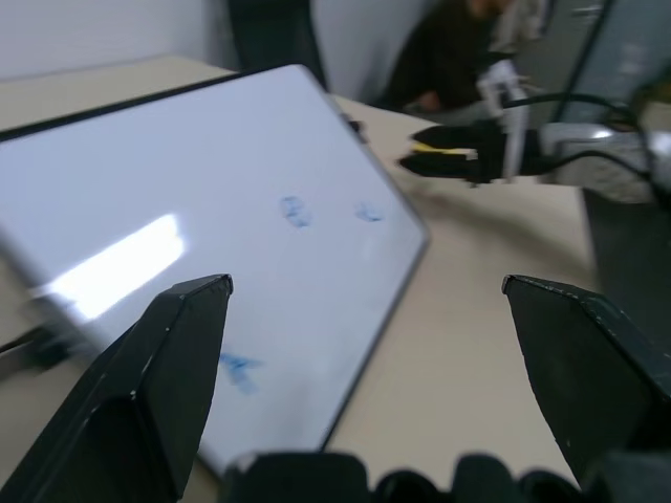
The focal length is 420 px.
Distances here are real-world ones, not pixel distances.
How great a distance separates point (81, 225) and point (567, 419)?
198 mm

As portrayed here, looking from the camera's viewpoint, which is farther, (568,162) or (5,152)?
(568,162)

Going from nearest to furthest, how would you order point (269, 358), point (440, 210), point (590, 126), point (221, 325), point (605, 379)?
point (605, 379) → point (221, 325) → point (269, 358) → point (590, 126) → point (440, 210)

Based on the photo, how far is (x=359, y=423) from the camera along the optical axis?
0.235m

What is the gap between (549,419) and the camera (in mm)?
82

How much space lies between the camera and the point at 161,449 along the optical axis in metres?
0.063

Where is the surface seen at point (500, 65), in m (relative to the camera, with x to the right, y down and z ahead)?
(0.149, -0.170, 0.369)

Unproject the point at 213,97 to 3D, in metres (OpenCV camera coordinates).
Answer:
(-0.085, -0.108, 0.285)

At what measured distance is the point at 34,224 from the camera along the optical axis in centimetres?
17.2

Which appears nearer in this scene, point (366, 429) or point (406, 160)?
point (366, 429)

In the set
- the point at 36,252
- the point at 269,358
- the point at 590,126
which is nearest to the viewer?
the point at 36,252

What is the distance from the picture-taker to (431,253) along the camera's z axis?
1.291 ft

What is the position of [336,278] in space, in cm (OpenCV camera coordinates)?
(0.0, 1.7, 29.4)

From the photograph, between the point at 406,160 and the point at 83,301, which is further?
the point at 406,160

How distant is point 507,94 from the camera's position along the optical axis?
37.2 centimetres

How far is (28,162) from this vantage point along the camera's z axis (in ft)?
0.594

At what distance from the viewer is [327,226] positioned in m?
0.314

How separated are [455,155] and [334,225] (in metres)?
0.192

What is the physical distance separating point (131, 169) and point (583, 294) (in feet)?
0.705

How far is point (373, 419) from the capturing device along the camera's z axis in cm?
23.8

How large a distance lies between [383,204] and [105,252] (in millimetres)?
252

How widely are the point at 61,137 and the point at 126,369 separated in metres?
0.185

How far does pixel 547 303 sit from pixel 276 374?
0.167 m
